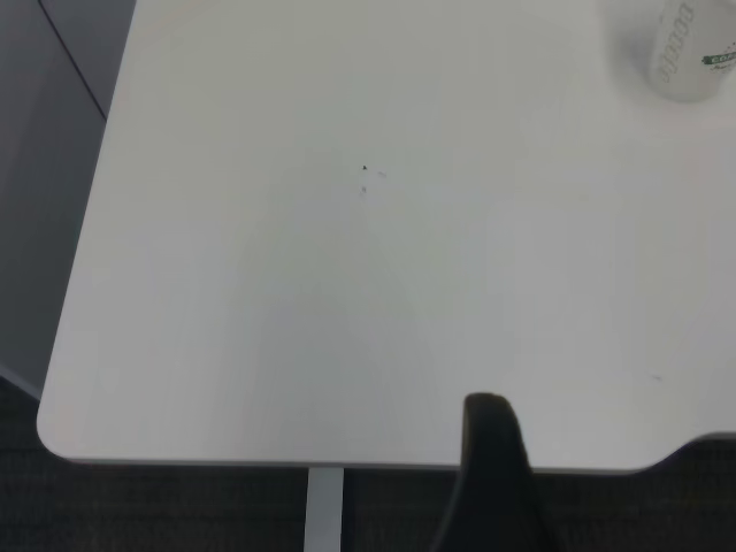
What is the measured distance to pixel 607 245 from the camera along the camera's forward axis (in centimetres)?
51.9

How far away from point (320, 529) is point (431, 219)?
33.29 inches

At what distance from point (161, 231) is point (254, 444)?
0.182 meters

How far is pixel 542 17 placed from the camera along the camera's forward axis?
0.621m

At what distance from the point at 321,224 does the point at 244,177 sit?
3.00 inches

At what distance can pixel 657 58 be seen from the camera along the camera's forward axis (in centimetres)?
56.4

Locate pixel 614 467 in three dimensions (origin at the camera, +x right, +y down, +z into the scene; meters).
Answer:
(0.151, 0.116, 0.450)

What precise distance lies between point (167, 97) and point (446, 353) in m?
0.322

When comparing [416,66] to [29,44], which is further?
[29,44]

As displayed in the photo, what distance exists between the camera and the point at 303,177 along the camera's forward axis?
1.816ft

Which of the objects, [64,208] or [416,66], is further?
[64,208]

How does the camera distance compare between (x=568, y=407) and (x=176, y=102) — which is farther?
(x=176, y=102)

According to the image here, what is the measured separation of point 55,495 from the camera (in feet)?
4.150

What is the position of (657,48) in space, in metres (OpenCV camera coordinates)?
(0.222, -0.186, 0.561)

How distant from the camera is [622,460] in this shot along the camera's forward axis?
1.479 feet

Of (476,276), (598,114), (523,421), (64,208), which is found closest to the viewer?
(523,421)

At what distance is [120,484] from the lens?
4.160 feet

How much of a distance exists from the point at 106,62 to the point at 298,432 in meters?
0.794

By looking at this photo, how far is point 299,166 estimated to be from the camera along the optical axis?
1.833 ft

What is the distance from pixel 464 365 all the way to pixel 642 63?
1.024 ft

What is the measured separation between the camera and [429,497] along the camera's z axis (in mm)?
1248

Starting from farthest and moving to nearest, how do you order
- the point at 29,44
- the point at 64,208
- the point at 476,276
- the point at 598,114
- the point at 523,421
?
the point at 64,208 → the point at 29,44 → the point at 598,114 → the point at 476,276 → the point at 523,421

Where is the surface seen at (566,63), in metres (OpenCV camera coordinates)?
(0.160, -0.186, 0.598)
